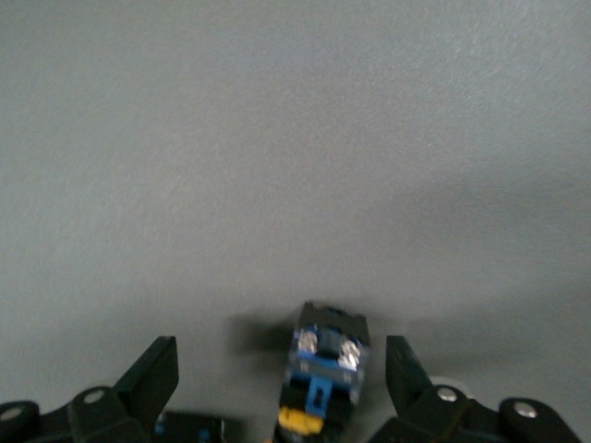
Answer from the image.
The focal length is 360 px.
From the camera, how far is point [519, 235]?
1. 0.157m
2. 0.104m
1. 0.157m
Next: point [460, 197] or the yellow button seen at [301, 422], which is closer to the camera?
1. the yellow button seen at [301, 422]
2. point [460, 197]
1. the yellow button seen at [301, 422]
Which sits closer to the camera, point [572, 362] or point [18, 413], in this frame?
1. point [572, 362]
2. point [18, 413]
2. point [18, 413]
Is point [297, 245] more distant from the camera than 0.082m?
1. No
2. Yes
2. Yes
